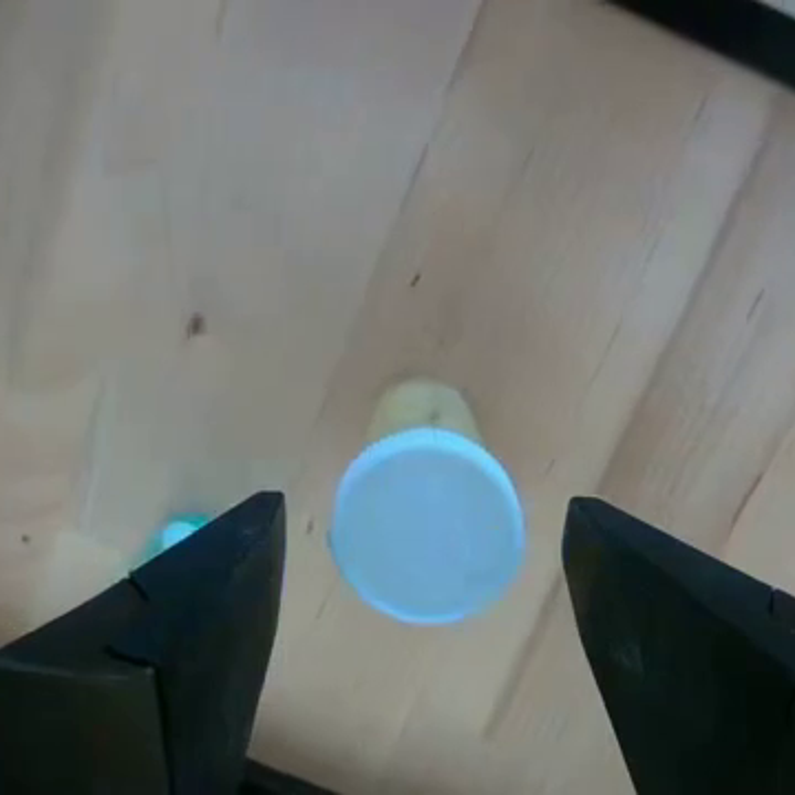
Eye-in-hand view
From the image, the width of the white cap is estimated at 23 mm.
